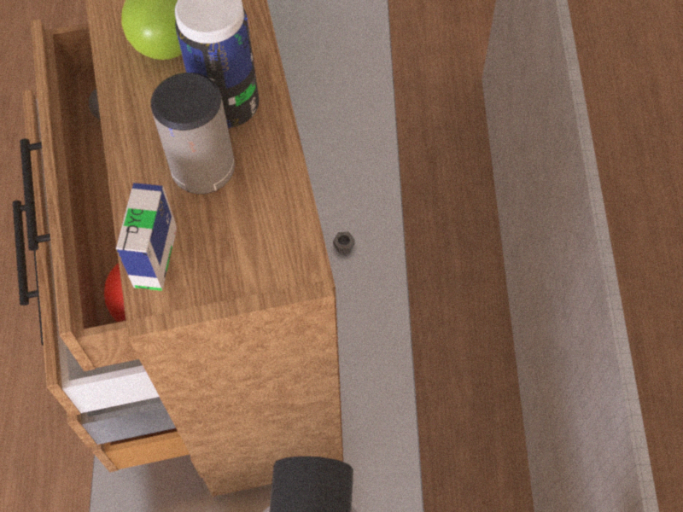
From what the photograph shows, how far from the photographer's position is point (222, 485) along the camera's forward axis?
1448 millimetres

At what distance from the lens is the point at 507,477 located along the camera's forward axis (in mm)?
2146

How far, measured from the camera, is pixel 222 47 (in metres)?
0.93

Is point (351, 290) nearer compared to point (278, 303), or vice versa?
point (278, 303)

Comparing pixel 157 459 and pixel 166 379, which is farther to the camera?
pixel 157 459

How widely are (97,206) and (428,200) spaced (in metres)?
1.42

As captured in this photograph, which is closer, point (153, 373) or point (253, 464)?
point (153, 373)

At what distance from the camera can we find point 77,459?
2.18 m

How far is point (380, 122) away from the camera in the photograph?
5.901 feet

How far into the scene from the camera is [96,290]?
1.09m

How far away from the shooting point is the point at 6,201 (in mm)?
2488

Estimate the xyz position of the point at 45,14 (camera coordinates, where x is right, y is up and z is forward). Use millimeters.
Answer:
(-831, 677, 2769)

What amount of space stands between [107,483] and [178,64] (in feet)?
2.34

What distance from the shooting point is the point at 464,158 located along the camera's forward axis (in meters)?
2.53

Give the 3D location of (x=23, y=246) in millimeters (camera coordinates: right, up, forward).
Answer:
(-386, 12, 1198)

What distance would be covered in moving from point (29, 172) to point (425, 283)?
1387 millimetres

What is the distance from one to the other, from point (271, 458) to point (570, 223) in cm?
67.1

